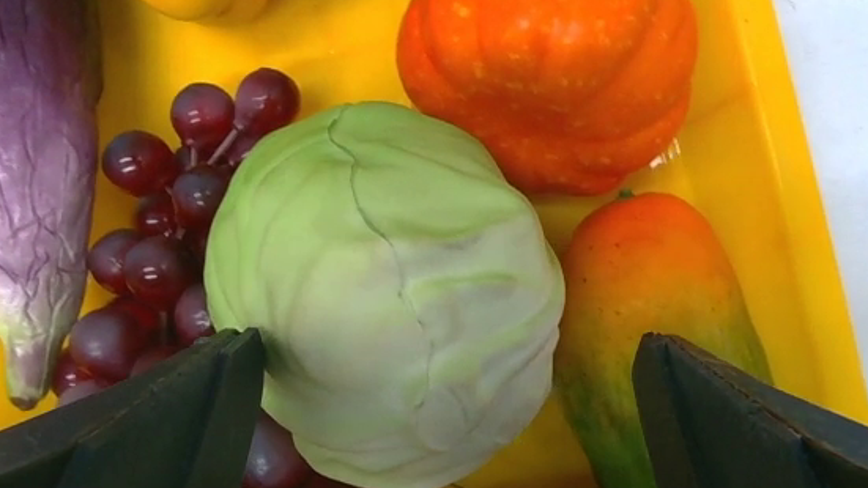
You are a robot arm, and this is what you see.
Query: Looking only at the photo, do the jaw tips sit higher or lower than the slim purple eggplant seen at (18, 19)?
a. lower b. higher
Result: a
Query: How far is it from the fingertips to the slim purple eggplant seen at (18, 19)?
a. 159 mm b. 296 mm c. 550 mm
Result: a
